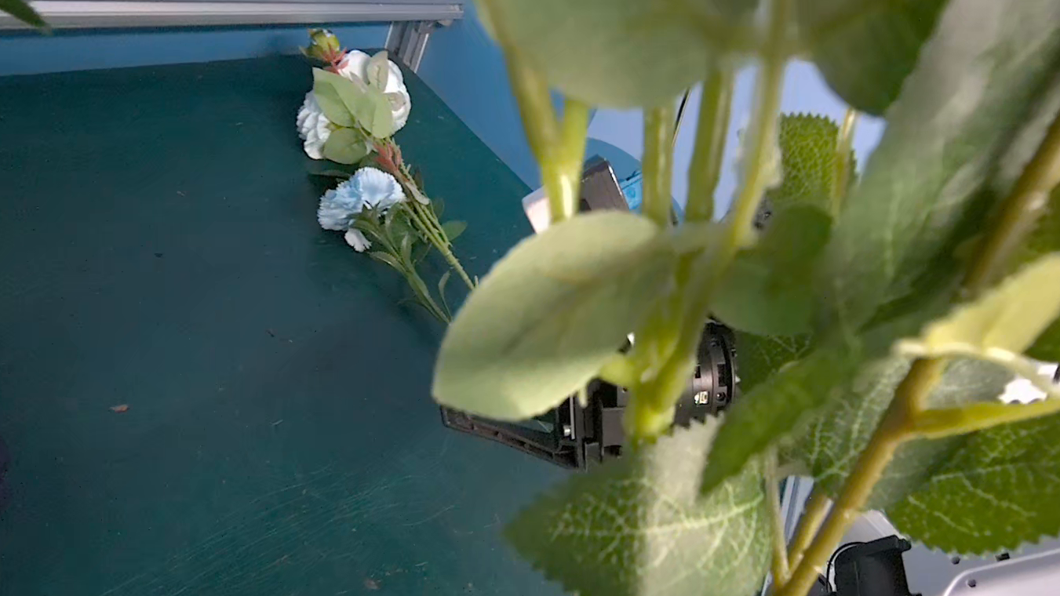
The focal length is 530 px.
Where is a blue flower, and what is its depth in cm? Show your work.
Position in the image: (368, 190)
Edges: (318, 220), (393, 178)
Apparent size = √((393 − 318)² + (220 − 178)²) = 86 px
Actual size ≈ 7.0 cm
Distance from the camera = focal length × actual size / apparent size = 530 × 7.0 / 86 = 43.1 cm
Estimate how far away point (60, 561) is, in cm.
25.7
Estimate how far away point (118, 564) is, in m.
0.27
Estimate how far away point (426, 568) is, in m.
0.35
